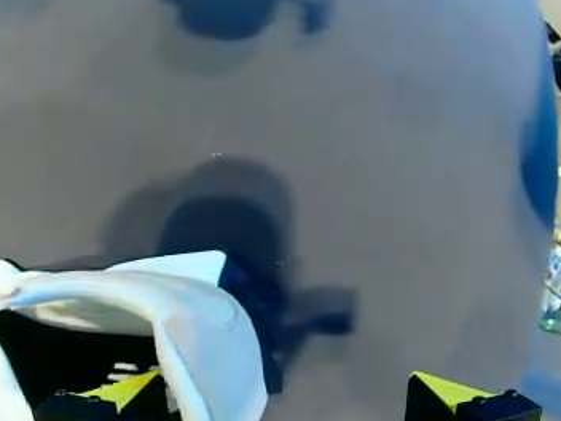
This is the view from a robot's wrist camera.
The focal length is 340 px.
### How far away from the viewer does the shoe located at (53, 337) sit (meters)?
0.136

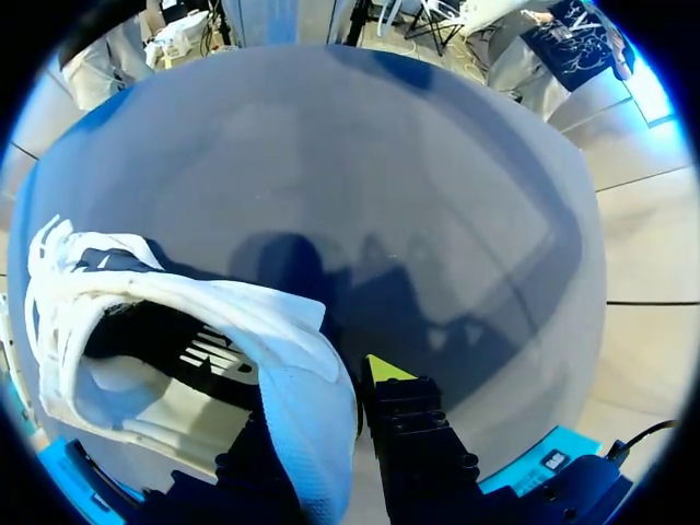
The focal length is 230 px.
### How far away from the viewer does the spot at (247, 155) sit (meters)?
0.170

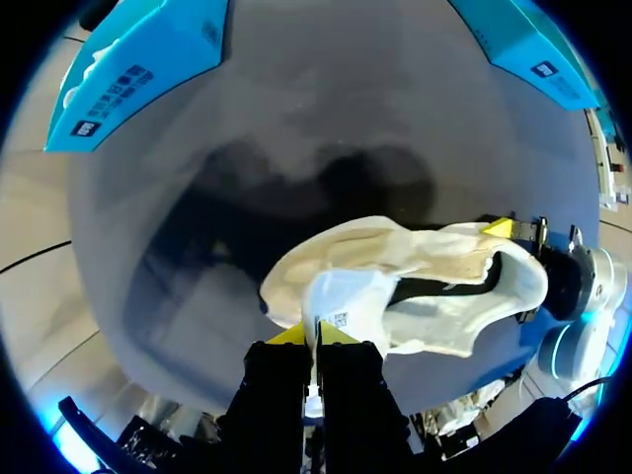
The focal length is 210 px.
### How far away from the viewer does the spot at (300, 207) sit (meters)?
0.216

